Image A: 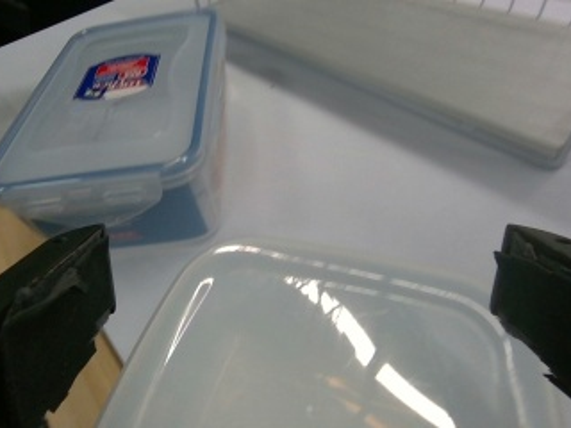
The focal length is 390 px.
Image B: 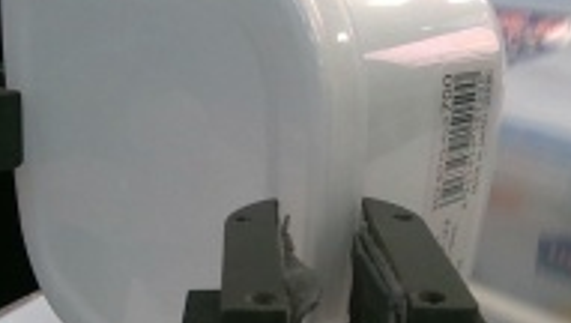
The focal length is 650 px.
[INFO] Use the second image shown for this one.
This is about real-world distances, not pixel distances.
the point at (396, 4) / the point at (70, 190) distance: 11.1 centimetres.
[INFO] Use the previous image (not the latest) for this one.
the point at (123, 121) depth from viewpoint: 21.1 centimetres.
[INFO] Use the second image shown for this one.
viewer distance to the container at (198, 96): 13.8 centimetres.
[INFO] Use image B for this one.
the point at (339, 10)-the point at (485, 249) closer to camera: The point at (339, 10).
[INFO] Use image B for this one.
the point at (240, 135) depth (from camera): 12.8 centimetres.
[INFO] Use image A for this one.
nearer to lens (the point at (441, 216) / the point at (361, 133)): The point at (441, 216).
